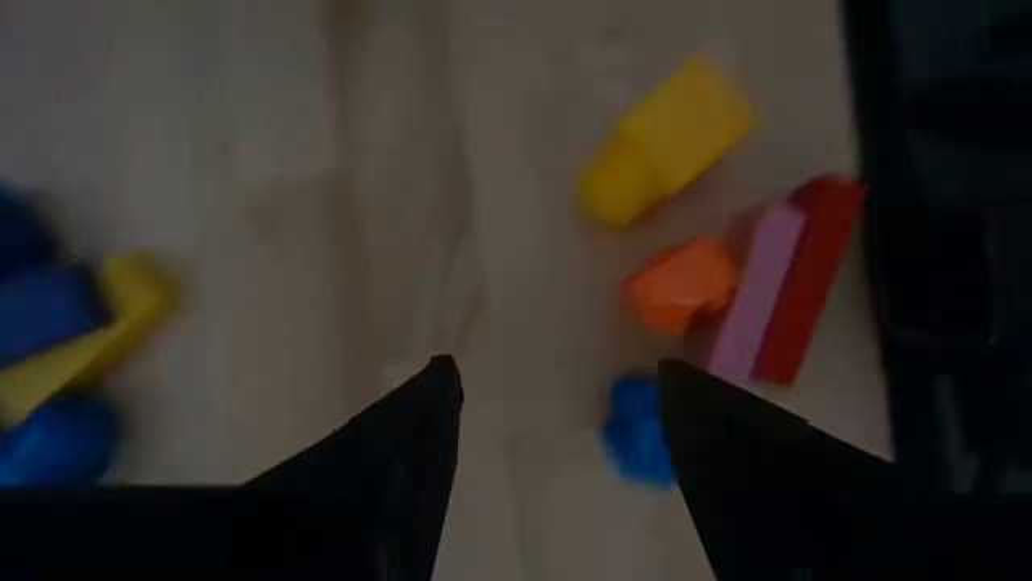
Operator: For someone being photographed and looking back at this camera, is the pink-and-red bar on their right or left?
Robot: left
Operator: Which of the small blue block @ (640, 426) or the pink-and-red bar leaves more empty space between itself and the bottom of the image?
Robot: the pink-and-red bar
